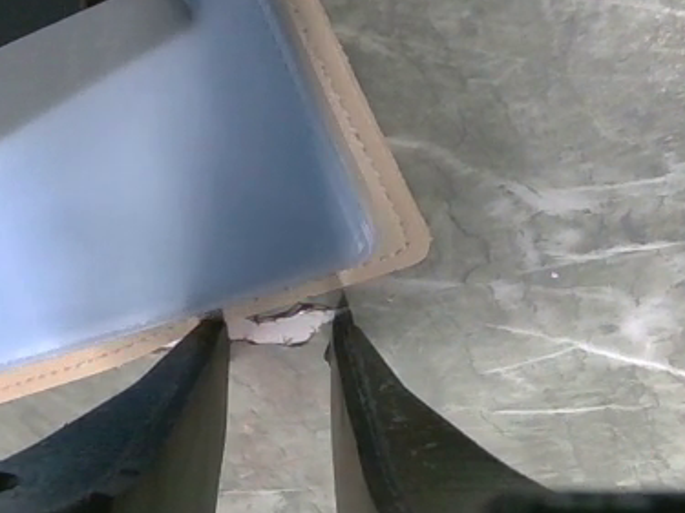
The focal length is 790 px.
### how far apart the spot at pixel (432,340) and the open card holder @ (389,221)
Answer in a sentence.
The distance from the spot at pixel (432,340) to the open card holder @ (389,221) is 3.0 centimeters.

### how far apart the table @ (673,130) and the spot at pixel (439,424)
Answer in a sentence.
The distance from the table @ (673,130) to the spot at pixel (439,424) is 6.3 centimeters.

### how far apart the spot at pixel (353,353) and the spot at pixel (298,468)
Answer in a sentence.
The distance from the spot at pixel (353,353) to the spot at pixel (298,468) is 6.7 centimeters.

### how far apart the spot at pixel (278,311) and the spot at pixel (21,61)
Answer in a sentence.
The distance from the spot at pixel (278,311) to the spot at pixel (21,61) is 6.4 centimeters.

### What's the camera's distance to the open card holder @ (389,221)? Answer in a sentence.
Looking through the camera, the open card holder @ (389,221) is about 13.4 centimeters away.

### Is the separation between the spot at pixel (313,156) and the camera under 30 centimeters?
Yes

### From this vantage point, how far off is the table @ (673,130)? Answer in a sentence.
The image puts the table @ (673,130) at a depth of 12.4 centimeters.

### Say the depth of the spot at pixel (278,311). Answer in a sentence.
The spot at pixel (278,311) has a depth from the camera of 14.7 centimeters.

